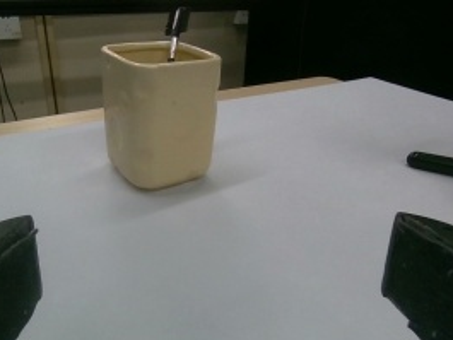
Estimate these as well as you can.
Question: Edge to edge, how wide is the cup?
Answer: approximately 9.6 cm

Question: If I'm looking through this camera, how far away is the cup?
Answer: approximately 28.3 cm

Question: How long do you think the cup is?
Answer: approximately 13.5 cm

